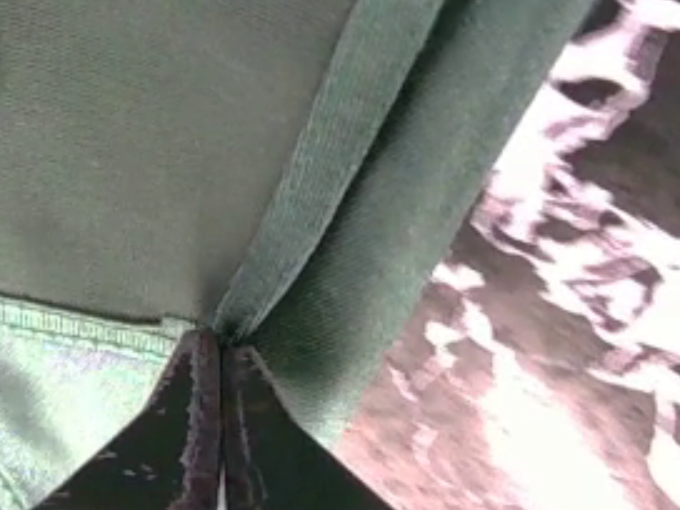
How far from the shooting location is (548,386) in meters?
0.15

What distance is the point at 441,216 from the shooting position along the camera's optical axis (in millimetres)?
133

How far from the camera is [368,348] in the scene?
0.15m

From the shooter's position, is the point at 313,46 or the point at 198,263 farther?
the point at 198,263

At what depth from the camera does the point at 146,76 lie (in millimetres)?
126

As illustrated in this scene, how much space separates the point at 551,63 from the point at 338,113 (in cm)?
2.6

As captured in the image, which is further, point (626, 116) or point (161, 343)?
point (161, 343)

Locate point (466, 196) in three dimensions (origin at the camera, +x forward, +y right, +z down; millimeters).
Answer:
(131, 16, -8)

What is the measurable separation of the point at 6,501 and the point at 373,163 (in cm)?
10.7

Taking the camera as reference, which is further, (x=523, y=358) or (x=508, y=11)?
(x=523, y=358)

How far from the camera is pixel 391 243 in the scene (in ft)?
0.45

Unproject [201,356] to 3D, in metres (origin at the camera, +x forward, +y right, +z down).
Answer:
(0.136, -0.019, 0.014)

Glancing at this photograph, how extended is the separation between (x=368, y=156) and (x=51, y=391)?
0.07m

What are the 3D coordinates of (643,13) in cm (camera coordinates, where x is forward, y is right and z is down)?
(11.5, 3.4, -2.7)

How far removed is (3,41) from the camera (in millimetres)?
124

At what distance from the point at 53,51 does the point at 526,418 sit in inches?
3.52

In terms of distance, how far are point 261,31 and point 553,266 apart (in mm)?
51

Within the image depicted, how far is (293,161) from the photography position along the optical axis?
13.1 cm

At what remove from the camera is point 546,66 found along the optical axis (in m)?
0.12

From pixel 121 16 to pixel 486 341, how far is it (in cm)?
7.0

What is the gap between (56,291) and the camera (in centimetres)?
14.9
